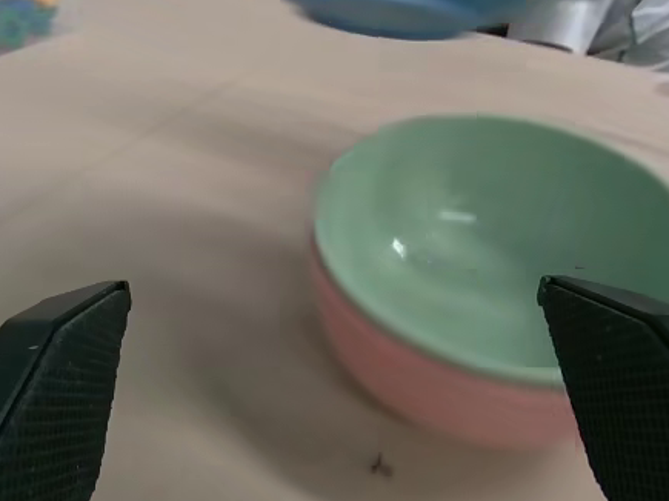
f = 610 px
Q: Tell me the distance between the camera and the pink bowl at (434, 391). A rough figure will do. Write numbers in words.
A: eighteen centimetres
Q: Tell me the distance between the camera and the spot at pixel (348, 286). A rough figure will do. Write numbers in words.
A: eighteen centimetres
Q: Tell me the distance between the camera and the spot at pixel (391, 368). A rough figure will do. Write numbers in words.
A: nineteen centimetres
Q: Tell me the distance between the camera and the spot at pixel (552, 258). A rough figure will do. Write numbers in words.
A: twenty-seven centimetres
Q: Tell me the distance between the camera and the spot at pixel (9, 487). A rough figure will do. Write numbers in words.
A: six centimetres
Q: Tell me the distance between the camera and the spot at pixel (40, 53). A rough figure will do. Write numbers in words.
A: forty-nine centimetres
